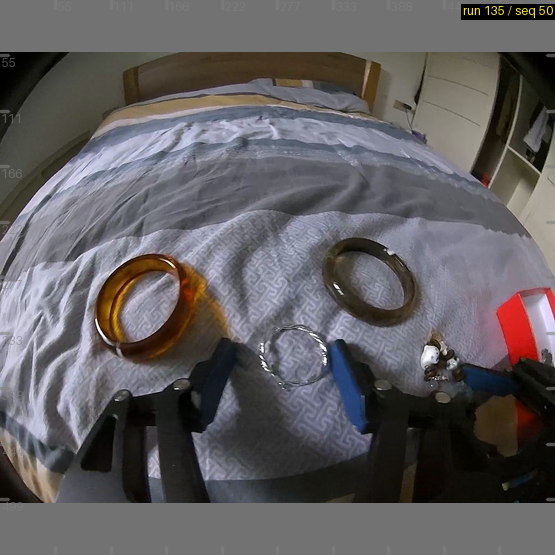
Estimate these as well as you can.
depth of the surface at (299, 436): 84 mm.
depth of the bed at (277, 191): 200 mm.
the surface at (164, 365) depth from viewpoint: 98 mm.
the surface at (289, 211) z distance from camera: 179 mm.
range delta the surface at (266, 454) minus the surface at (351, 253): -81 mm.
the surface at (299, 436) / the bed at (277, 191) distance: 204 mm.
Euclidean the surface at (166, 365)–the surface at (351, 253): 148 mm.
